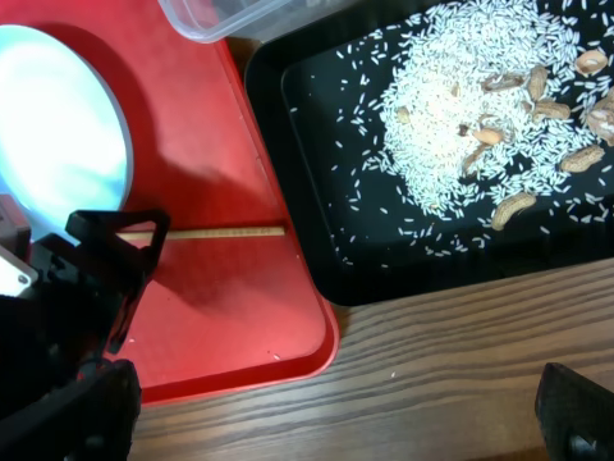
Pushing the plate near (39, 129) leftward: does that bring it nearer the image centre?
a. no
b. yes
a
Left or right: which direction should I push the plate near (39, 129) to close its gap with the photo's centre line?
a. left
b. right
b
